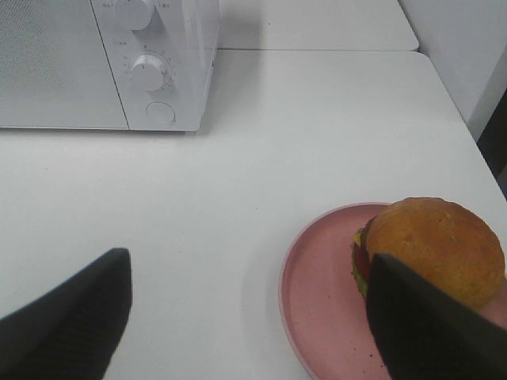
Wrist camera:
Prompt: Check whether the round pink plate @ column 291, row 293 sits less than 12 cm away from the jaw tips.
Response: no

